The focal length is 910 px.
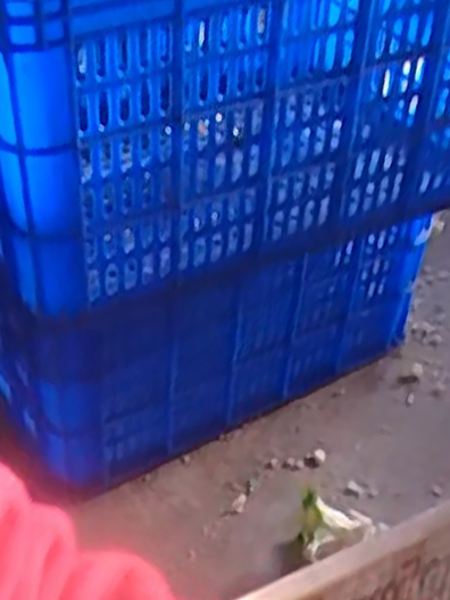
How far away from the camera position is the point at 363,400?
1.096 m

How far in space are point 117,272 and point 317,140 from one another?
20.6 centimetres

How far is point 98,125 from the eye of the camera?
0.655 m

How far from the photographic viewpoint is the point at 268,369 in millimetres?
1043

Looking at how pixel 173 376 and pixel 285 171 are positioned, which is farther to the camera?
pixel 173 376

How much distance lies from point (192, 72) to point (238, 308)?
318mm

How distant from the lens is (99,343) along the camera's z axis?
2.964 ft

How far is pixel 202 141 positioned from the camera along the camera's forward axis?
721 millimetres

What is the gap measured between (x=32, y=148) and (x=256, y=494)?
1.592ft

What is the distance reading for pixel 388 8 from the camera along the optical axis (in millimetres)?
778

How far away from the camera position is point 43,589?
0.345 m

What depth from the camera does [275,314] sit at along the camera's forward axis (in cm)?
101.6

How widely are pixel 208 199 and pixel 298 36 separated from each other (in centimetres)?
14.2

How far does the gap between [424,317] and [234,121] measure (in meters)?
0.573

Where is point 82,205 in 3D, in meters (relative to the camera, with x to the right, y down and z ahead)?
(-0.108, -0.071, 0.685)

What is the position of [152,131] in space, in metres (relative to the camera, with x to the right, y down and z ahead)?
(-0.054, -0.124, 0.673)

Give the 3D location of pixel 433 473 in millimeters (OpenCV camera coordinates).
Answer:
(217, 182, 965)

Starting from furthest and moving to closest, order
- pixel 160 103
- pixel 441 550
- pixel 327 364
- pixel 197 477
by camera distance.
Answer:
pixel 327 364, pixel 197 477, pixel 160 103, pixel 441 550

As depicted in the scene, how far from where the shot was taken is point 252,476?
98.2 centimetres

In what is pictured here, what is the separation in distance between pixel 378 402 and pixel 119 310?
1.226ft

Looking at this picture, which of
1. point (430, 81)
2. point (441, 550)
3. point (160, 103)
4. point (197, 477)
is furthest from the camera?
point (197, 477)

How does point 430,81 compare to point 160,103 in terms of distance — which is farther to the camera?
point 430,81

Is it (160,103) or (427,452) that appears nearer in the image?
(160,103)
